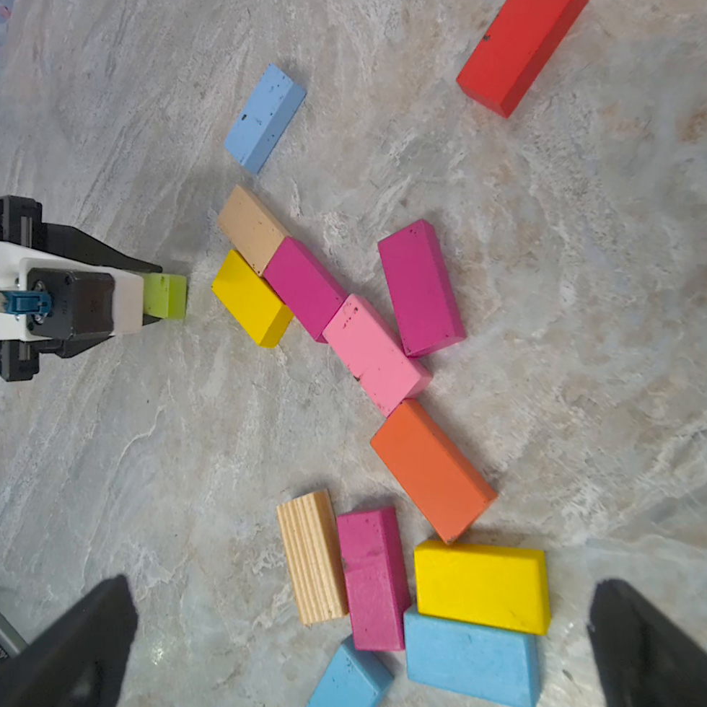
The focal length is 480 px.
sideways offset of the pink block located at (394,376) from fingertips: Right 1.0 centimetres.
end effector approach distance the plain wooden block located at (307,515): 13.5 centimetres.
lateral gap from the gripper to the orange block located at (436,476): Right 3.0 centimetres.
